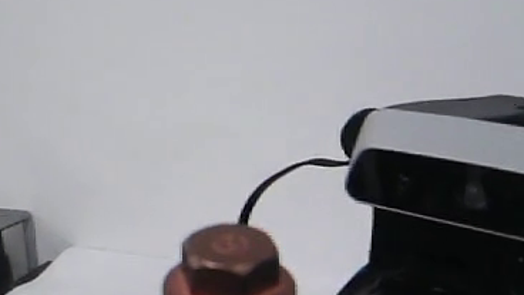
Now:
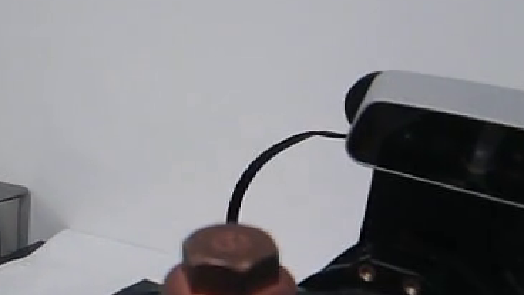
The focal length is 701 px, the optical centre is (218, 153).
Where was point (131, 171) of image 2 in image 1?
[126, 184]
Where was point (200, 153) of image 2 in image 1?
[188, 158]
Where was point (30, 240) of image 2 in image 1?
[39, 261]
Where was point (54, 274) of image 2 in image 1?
[63, 293]
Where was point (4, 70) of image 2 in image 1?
out of view
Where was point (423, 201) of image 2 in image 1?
moved
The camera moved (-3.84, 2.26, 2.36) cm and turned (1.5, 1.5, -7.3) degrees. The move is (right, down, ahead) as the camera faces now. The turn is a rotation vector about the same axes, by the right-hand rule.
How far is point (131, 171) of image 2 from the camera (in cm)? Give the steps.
Same point in image 1: (126, 184)
Lens distortion: small
With the camera's turn undone = (126, 184) rotated by (-1.5, -1.5, 7.3) degrees = (103, 189)
Disparity in x = 103 - 131 = -28 px
Pixels from centre = 103 - 218 = -115 px
Depth = (focal length × move right - pixels from centre × move ahead) / disparity = (701 × (-3.84) - (-115) × 2.36) / (-28) = (-2691.84 - (-271.4)) / (-28) = -2420.44 / (-28) = 86.4 cm
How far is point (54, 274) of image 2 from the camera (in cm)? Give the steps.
Same point in image 1: (63, 293)
Lens distortion: small
With the camera's turn undone = (63, 293) rotated by (-1.5, -1.5, 7.3) degrees = (25, 291)
Disparity in x = 25 - 54 = -29 px
Pixels from centre = 25 - 218 = -193 px
Depth = (focal length × move right - pixels from centre × move ahead) / disparity = (701 × (-3.84) - (-193) × 2.36) / (-29) = (-2691.84 - (-455.48)) / (-29) = -2236.36 / (-29) = 77.1 cm
